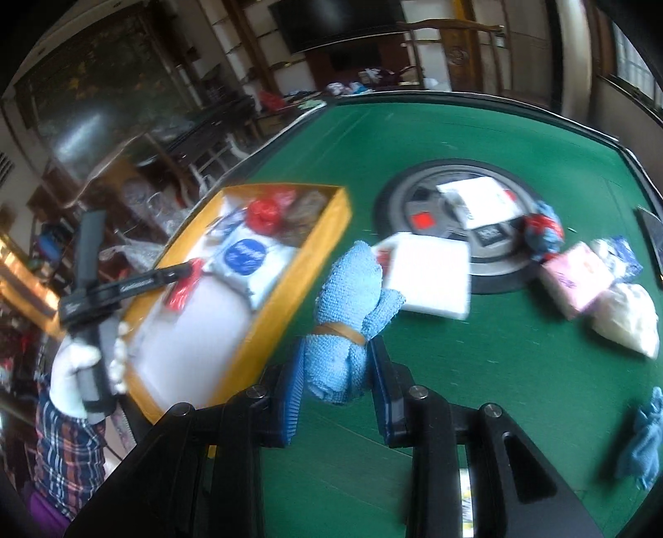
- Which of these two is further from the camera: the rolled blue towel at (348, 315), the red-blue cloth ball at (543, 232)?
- The red-blue cloth ball.
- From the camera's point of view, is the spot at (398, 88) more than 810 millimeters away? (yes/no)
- Yes.
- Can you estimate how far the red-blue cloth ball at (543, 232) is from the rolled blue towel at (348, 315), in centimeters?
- 21.3 centimeters.
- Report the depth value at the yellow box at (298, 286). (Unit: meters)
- 0.236 meters.
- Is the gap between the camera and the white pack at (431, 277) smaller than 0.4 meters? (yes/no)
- Yes.
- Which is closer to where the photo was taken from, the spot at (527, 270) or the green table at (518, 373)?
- The green table at (518, 373).
